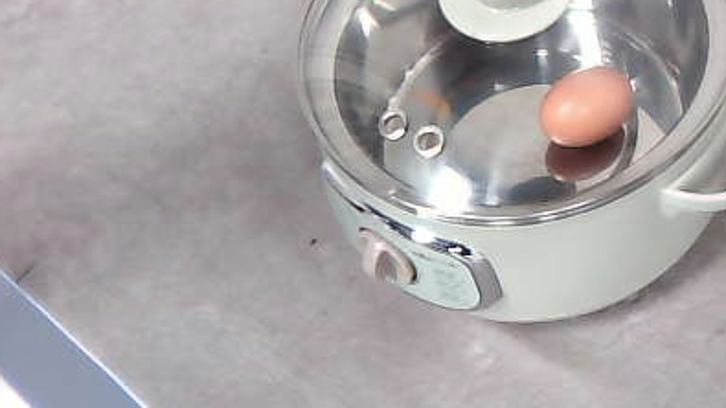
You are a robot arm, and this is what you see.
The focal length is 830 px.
> To set a block down between the egg at (587,107) and the knob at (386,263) in the image, which side of the egg at (587,107) should it go on, right or left?
Left
> To push the egg at (587,107) closer to the lid, which way in the camera image should the gripper shove it, right or left?
Left
